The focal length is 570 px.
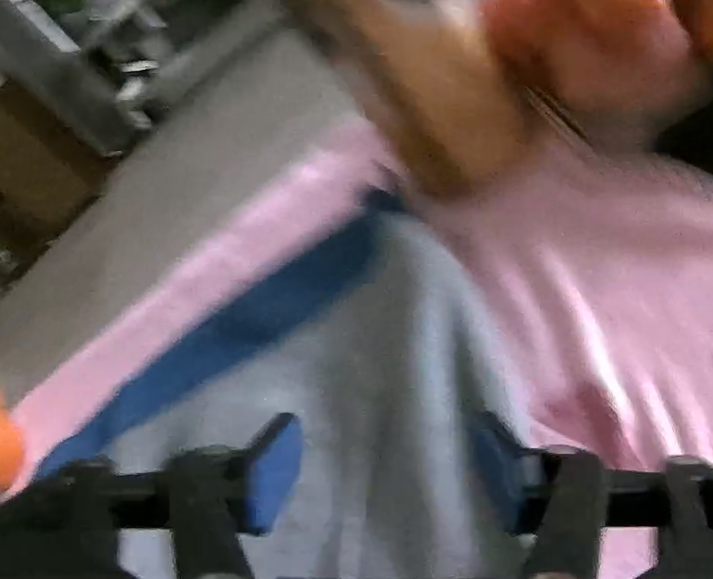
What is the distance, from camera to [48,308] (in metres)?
1.891

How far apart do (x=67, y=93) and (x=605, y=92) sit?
7.435 feet

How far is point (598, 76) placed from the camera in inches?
10.20

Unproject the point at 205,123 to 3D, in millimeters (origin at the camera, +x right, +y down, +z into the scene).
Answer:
(-534, -581, 1906)

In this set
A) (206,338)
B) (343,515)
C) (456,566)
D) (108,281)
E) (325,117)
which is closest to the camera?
(456,566)

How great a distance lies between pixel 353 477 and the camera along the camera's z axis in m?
0.267

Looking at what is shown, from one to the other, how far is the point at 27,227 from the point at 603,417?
2493mm

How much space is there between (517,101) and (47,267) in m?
2.284

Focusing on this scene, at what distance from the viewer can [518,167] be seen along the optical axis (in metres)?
0.328

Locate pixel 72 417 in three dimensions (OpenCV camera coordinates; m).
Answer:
(-0.271, 0.121, 0.486)

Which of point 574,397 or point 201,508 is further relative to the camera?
point 574,397

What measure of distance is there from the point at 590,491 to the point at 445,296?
211mm

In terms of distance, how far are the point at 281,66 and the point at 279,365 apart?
1.689 metres

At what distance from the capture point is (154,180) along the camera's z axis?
188.3cm

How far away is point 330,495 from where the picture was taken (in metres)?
0.269

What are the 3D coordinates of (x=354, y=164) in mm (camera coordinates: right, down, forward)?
(-2, -97, 435)

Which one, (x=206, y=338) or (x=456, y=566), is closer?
(x=456, y=566)

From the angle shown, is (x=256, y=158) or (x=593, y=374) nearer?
(x=593, y=374)

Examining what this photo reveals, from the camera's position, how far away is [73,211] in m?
2.162

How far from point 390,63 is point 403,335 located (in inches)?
5.49

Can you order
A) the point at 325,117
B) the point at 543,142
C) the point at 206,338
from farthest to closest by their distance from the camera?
the point at 325,117
the point at 206,338
the point at 543,142

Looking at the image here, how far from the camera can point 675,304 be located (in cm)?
22.8

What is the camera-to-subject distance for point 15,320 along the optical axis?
2088mm
